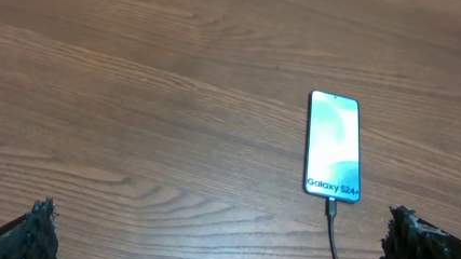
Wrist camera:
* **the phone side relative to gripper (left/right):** Right.
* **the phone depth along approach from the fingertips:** 0.324 m.
